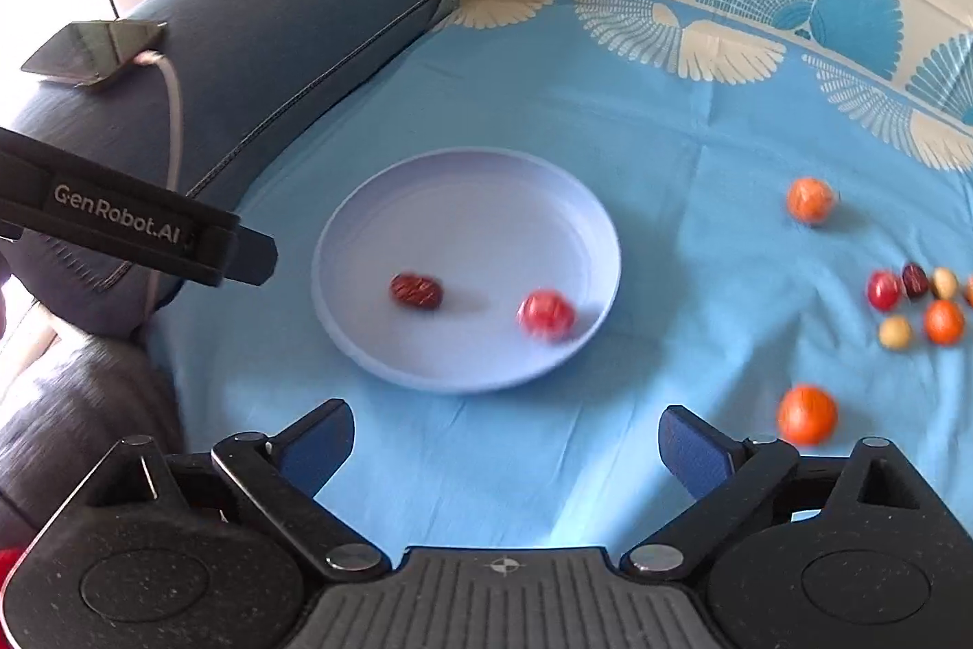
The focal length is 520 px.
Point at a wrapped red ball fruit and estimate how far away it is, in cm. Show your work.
Location: (545, 313)
Opposite edges: (521, 304), (573, 325)
Size in the image = √((573 − 521)² + (325 − 304)²) = 56 px
True size ≈ 3.2 cm
Depth = focal length × true size ÷ size in the image = 520 × 3.2 ÷ 56 = 29.7 cm
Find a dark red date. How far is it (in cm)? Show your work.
Location: (416, 290)
Opposite edges: (389, 287), (443, 297)
Size in the image = √((443 − 389)² + (297 − 287)²) = 55 px
True size ≈ 3.4 cm
Depth = focal length × true size ÷ size in the image = 520 × 3.4 ÷ 55 = 32.1 cm
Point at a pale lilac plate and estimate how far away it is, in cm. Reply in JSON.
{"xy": [469, 213], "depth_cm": 36.0}
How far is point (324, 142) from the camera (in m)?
0.402
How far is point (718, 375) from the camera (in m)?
0.280
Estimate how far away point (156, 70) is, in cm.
27.2
